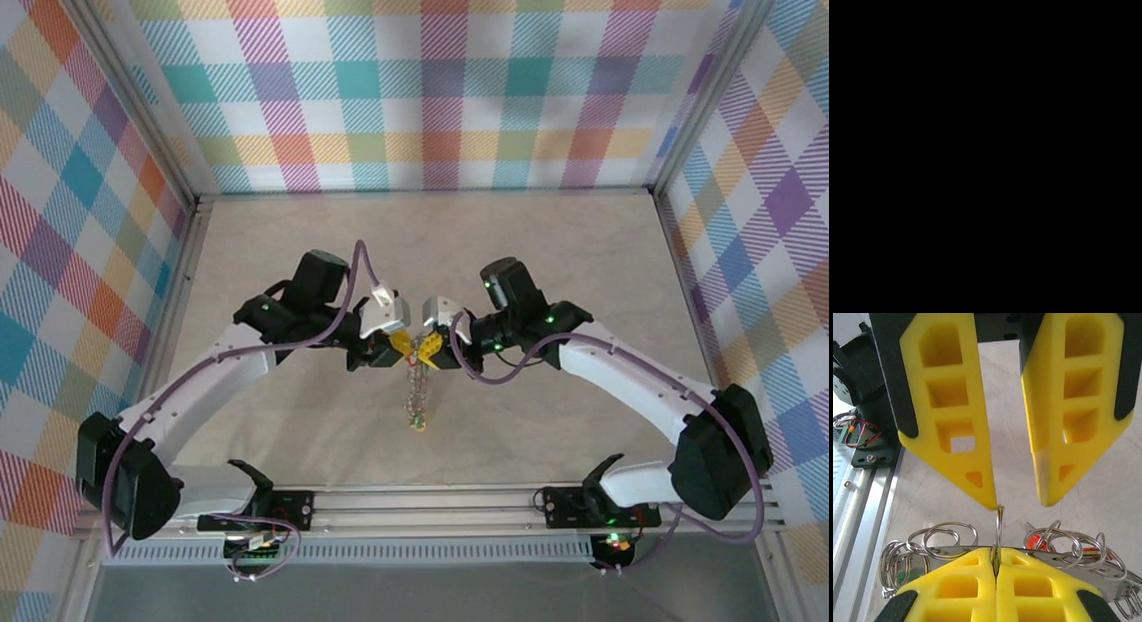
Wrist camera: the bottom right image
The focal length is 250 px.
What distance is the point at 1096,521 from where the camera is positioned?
297 mm

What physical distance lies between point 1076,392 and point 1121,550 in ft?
0.84

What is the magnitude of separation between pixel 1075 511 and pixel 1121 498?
60mm

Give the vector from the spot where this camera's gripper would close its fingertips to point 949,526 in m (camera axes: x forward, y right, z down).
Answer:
(0.224, -0.050, 0.038)

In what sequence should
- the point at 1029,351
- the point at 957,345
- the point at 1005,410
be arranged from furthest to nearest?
the point at 1005,410 → the point at 1029,351 → the point at 957,345

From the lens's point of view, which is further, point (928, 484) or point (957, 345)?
point (928, 484)

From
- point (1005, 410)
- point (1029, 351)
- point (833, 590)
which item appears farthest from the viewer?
point (1005, 410)

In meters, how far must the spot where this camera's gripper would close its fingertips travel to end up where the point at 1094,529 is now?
0.24

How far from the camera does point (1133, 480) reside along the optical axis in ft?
1.05

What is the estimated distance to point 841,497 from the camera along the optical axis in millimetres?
362

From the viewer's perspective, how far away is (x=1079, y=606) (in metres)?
0.06

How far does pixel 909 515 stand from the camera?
1.090ft

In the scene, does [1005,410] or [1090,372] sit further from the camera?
[1005,410]

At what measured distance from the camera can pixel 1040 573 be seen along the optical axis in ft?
0.23

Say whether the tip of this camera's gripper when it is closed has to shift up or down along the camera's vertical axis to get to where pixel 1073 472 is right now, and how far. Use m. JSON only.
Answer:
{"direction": "up", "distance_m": 0.034}

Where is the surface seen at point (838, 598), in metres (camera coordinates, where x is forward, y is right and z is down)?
(0.284, -0.167, 0.147)

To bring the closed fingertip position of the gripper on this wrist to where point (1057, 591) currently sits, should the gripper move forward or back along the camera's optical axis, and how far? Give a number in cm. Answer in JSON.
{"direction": "back", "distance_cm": 3.0}

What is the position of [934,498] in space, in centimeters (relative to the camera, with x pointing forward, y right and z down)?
(34.1, -7.0, 4.2)

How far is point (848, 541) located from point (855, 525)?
21 mm

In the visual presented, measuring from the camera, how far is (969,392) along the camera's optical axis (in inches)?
2.77

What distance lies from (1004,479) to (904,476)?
0.477 ft

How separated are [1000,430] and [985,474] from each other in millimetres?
325

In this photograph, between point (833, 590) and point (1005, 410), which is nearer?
point (833, 590)

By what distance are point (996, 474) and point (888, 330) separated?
0.29m

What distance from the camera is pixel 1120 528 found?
28.8 centimetres

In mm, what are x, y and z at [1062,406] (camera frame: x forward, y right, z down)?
(73, 22, -18)

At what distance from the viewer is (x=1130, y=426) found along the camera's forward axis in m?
0.37
